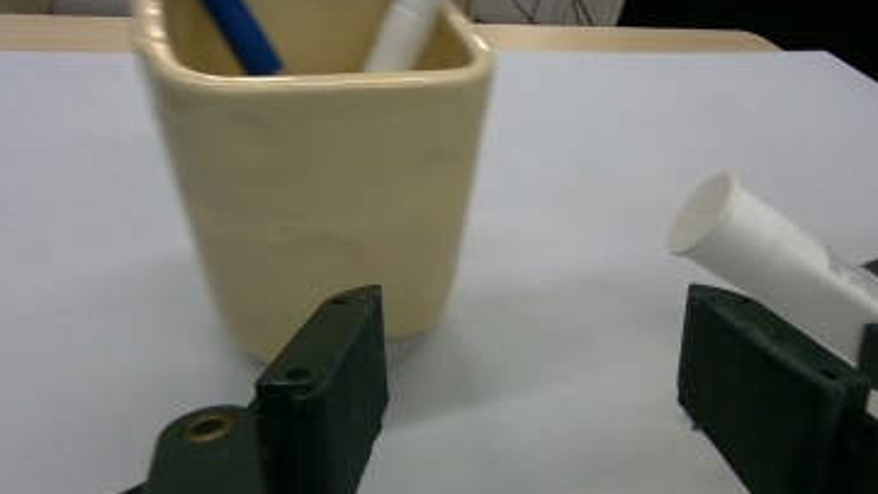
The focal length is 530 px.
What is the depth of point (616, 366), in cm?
22.4
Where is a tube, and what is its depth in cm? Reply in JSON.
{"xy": [764, 254], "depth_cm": 14.2}
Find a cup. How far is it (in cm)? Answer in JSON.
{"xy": [314, 176], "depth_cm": 13.1}
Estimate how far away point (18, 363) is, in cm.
17.6
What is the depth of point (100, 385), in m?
0.18
